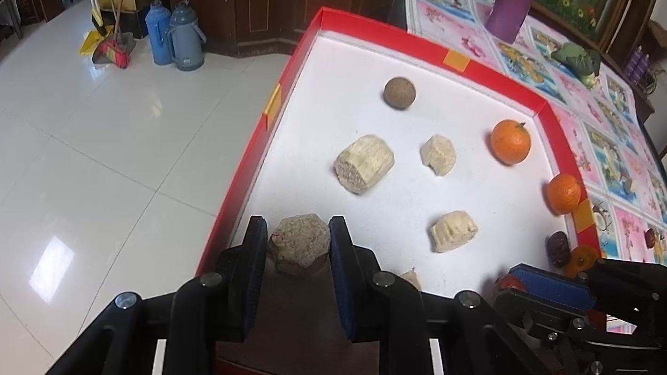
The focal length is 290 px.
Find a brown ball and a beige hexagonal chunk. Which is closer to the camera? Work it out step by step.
Brown ball: at (400, 93), depth ≈ 18.8 cm
Beige hexagonal chunk: at (301, 245), depth ≈ 11.3 cm
Depths: 11.3 < 18.8
Closer to the camera: beige hexagonal chunk
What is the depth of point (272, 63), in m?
1.534
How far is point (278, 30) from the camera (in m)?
1.505
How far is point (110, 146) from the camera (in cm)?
110.0
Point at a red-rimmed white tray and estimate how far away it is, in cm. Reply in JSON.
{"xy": [324, 17], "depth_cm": 23.7}
